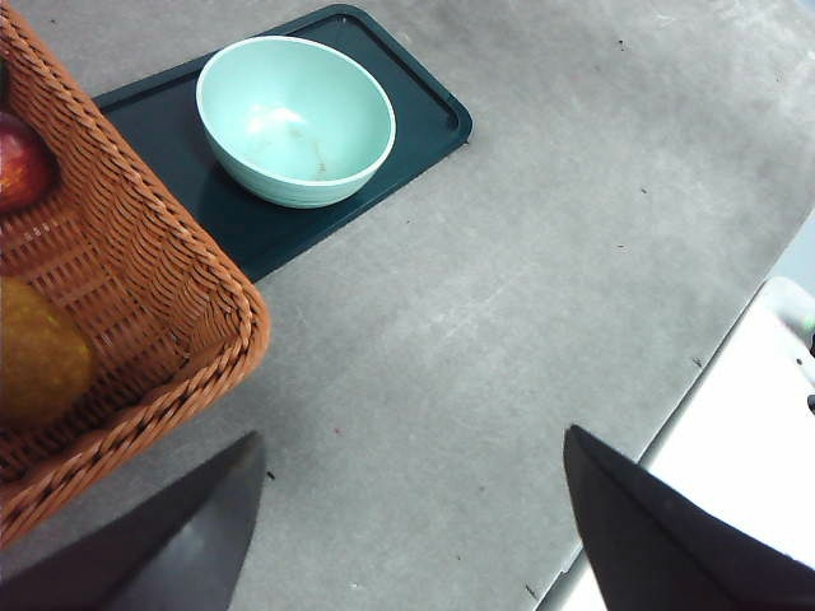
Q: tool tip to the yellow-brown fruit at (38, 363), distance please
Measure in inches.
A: 8.4 inches, roughly.
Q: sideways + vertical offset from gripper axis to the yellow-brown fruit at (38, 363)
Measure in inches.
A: Move the gripper 6.6 inches to the left and 1.6 inches down.
